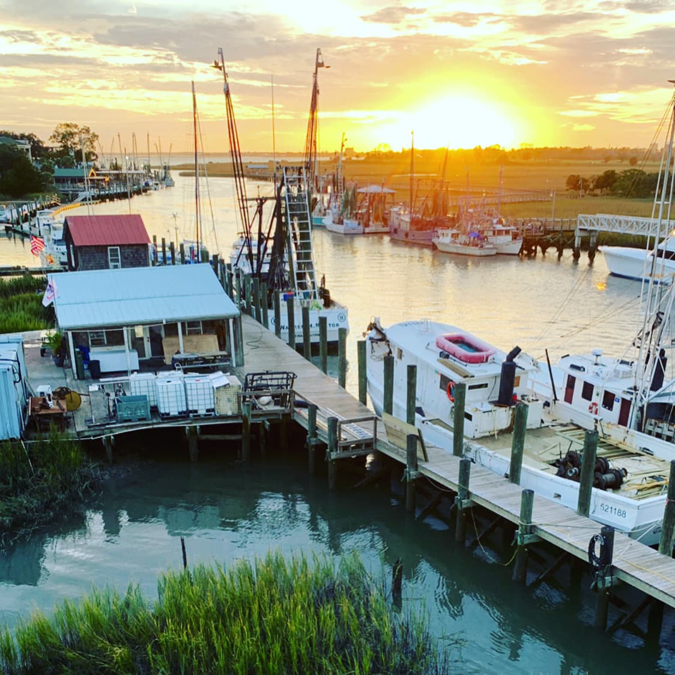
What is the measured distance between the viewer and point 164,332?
2408 centimetres

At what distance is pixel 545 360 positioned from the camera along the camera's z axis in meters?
32.4

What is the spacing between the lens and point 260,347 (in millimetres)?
28016

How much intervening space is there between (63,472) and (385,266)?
48.6 m

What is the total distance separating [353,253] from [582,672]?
62570 mm

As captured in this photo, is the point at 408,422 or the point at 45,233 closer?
the point at 408,422

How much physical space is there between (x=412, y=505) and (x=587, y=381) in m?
6.67

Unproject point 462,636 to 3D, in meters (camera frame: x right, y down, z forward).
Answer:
(2.56, 6.11, 13.63)

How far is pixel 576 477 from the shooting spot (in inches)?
635

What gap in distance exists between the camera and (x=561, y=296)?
50.4 meters

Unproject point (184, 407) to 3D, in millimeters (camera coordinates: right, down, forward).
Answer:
(-4591, 2102, 20031)

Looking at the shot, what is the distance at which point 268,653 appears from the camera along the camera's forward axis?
10.6m

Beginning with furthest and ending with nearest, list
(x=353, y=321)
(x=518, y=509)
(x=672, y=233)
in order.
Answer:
1. (x=353, y=321)
2. (x=672, y=233)
3. (x=518, y=509)

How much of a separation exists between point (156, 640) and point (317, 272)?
37.0 meters

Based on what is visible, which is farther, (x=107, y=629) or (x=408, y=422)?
(x=408, y=422)

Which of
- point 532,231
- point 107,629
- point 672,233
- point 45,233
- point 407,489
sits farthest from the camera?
point 532,231

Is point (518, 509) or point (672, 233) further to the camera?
point (672, 233)

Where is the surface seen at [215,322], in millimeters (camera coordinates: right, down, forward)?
(-4596, -553, 25078)

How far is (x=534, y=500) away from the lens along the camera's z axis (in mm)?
15719

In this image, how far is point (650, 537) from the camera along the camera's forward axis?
15.1 metres

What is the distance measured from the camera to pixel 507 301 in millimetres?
48250

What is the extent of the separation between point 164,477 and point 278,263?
18.9 metres

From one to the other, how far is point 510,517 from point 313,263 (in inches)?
886
